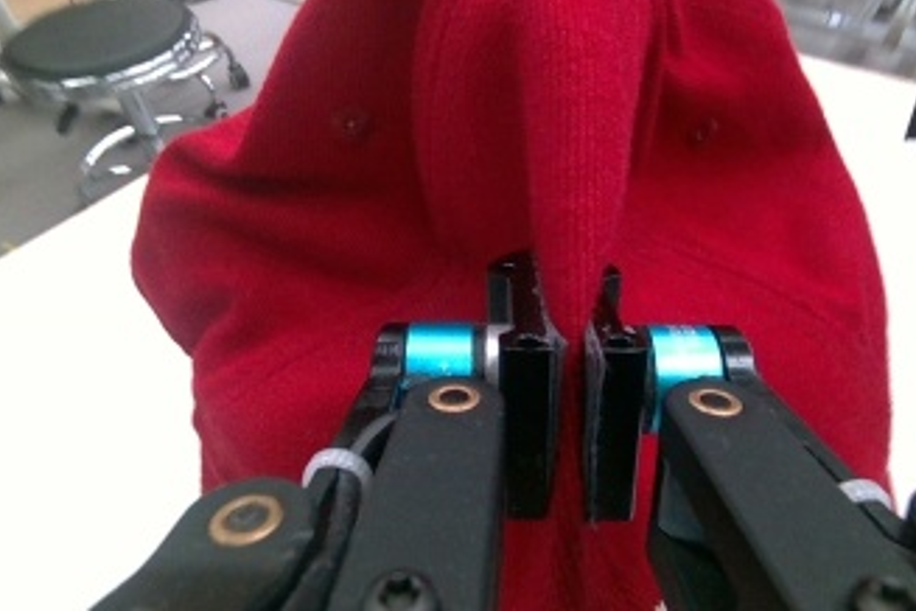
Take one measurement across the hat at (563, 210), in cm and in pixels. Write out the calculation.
True size: about 17.7 cm
Endpoints: (141, 214), (860, 208)
Size in the image = sqrt((860 - 141)^2 + (214 - 208)^2) = 719 px
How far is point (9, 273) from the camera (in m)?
0.361
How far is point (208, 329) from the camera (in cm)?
15.3
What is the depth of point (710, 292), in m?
0.141
